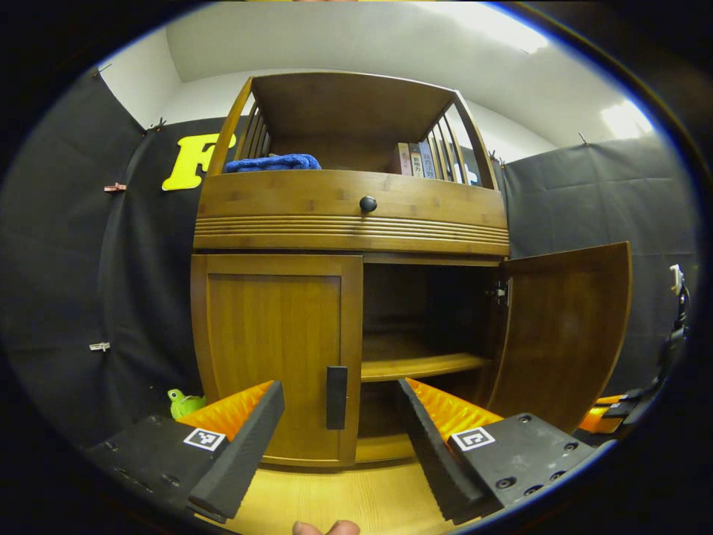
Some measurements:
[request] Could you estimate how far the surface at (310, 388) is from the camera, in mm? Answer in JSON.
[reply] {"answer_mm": 345}
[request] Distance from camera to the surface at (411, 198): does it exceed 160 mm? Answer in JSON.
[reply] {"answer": true}
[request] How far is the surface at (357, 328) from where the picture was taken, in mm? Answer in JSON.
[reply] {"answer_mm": 362}
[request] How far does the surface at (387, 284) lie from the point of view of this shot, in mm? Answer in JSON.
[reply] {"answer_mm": 734}
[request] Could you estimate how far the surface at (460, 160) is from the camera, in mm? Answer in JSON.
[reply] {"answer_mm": 532}
